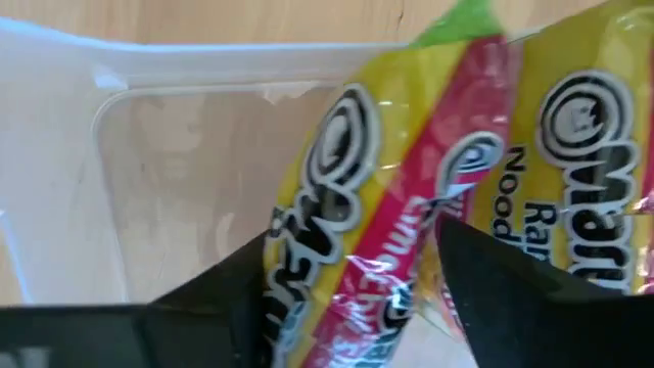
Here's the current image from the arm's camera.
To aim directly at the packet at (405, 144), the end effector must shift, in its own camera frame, up.
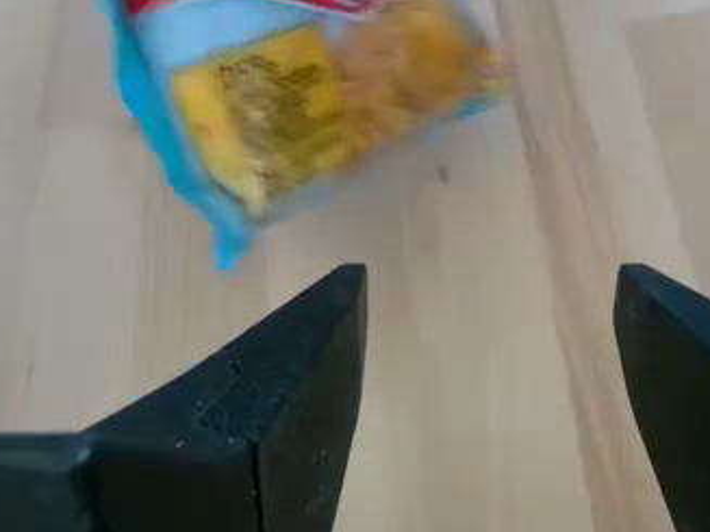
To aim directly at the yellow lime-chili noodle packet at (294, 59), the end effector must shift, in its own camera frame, up.
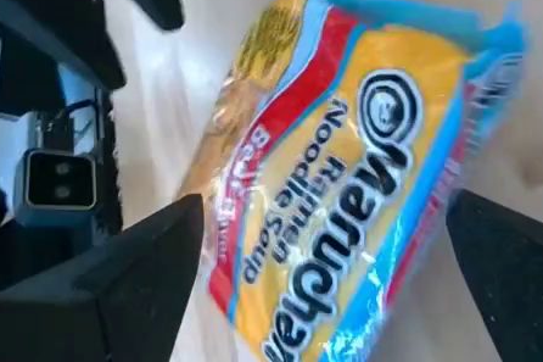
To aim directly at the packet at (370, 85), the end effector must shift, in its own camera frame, up.
